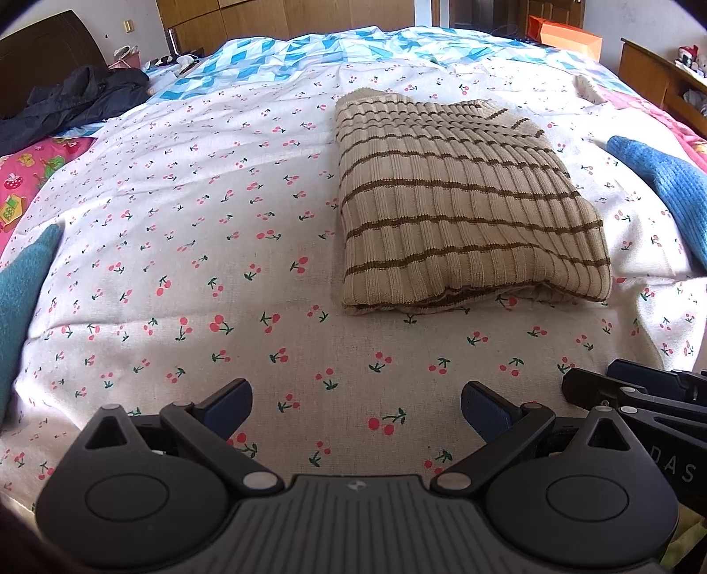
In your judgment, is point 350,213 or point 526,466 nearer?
point 526,466

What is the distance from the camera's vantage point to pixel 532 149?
0.704ft

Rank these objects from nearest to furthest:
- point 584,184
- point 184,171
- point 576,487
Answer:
point 576,487 < point 584,184 < point 184,171

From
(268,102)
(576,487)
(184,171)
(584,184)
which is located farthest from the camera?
(268,102)

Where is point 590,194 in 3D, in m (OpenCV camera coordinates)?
(0.231, -0.111, 0.251)

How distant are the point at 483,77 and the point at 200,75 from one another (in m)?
0.879

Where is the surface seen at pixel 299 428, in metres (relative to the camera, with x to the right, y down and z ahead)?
(-0.029, 0.063, 0.160)

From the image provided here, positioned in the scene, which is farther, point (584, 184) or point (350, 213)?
point (584, 184)

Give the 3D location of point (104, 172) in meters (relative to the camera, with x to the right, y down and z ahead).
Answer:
(-0.412, -0.219, 0.389)

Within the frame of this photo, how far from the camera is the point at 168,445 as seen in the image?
0.080 m

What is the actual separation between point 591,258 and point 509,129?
0.150m

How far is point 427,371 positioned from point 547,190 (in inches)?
6.16

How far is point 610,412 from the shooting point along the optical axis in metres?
0.071

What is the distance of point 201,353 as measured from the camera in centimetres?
19.2

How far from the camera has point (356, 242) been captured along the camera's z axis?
19.7 centimetres

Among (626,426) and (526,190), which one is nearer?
(626,426)

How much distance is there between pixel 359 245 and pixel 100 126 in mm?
806

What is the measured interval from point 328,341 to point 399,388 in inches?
1.96

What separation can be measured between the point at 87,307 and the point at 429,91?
0.490 metres

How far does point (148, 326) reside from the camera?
208 mm

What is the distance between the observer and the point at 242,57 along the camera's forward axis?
785 mm

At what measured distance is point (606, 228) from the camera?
0.221 metres

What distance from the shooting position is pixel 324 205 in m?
0.259
